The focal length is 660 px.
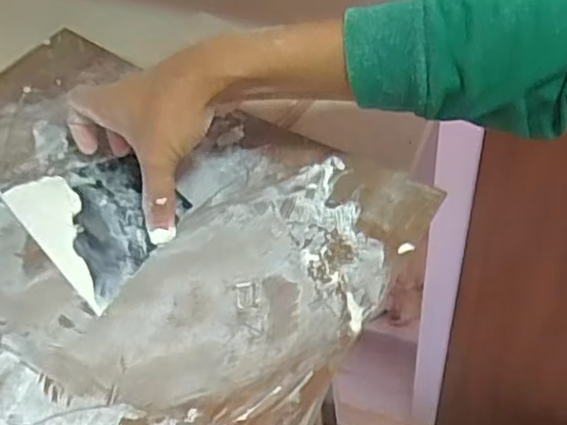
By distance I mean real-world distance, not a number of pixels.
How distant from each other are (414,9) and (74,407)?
0.311 metres

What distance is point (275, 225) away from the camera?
0.484 metres

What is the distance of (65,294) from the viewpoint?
0.463 m

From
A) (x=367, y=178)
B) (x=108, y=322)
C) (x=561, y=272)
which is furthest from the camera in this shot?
(x=561, y=272)

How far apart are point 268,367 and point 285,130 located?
20.8 centimetres

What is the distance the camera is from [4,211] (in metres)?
0.512

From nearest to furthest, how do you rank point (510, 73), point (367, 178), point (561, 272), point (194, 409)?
point (510, 73)
point (194, 409)
point (367, 178)
point (561, 272)

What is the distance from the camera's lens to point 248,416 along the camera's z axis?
0.401 m

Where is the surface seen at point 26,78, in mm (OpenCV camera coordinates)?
(-216, -114, 596)

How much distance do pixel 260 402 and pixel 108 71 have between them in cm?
33.5

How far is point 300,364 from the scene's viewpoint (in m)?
0.415

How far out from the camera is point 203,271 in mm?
465

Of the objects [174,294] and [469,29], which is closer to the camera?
[469,29]

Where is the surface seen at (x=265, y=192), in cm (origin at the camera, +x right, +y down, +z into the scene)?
(-1.2, -1.5, 50.5)

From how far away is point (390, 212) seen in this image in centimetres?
47.2

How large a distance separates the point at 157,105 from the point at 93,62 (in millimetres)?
202

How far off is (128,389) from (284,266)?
126 mm

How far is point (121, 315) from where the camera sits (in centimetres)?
44.9

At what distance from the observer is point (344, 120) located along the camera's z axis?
1.799 feet

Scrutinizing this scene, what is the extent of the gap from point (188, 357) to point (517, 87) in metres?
0.263

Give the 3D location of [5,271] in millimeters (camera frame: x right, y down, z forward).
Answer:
(-189, 41, 481)

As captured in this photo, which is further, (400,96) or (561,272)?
(561,272)

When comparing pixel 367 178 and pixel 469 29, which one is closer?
pixel 469 29
